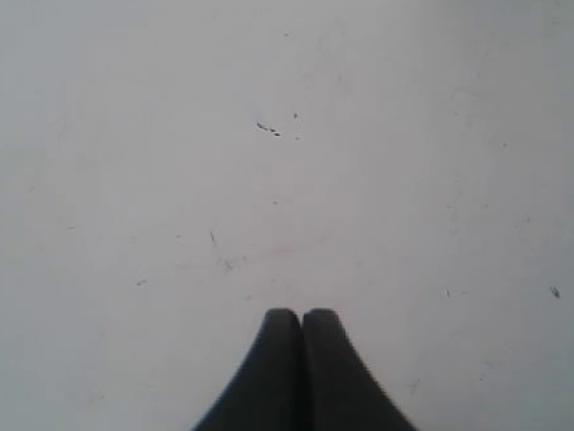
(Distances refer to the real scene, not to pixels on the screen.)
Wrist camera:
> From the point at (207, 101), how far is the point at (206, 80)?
I get 1.7 cm.
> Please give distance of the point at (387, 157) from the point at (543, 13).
Looks like 15.1 cm.
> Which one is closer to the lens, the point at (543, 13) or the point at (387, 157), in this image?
The point at (387, 157) is closer to the camera.
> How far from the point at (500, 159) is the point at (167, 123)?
I get 16.4 cm.
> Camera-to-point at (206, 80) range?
About 34.4 cm.
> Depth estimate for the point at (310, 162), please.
Roughly 30.1 cm from the viewpoint.
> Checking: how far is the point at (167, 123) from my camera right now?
The camera is 32.4 cm from the point at (167, 123).
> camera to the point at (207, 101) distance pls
It's roughly 33.3 cm from the lens.
